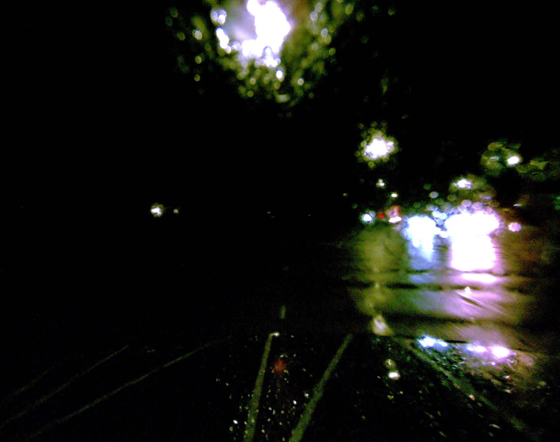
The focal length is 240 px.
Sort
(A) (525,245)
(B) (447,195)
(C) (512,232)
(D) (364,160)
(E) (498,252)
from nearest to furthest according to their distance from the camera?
(E) (498,252)
(A) (525,245)
(C) (512,232)
(D) (364,160)
(B) (447,195)

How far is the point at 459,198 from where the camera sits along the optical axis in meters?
66.5

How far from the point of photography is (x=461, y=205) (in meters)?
66.7

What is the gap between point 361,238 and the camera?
15.5m

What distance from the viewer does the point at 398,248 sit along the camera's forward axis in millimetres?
10730

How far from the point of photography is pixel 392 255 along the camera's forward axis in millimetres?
9293

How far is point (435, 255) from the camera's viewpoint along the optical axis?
9.14m

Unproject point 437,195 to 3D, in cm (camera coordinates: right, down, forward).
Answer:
(3164, -475, 4309)

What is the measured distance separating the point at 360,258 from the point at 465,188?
256 feet

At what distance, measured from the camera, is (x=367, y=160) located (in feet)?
115

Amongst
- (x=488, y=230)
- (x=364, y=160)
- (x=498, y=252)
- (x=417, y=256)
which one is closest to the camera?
(x=417, y=256)

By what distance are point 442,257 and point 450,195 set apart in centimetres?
7614

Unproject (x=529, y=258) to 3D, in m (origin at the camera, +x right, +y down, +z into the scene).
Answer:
(9.24, 1.33, 8.17)

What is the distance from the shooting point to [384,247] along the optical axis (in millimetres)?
11362

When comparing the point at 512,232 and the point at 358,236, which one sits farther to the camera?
the point at 512,232

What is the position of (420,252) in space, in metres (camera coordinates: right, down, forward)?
(6.42, 1.30, 9.75)

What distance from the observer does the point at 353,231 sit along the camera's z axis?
21341mm

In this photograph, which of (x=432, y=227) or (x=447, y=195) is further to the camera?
(x=447, y=195)

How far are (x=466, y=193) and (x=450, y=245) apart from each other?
238ft

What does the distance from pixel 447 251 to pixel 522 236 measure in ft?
38.7

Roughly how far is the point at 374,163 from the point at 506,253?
28013 millimetres

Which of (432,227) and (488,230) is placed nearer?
(488,230)

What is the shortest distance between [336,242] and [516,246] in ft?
26.8
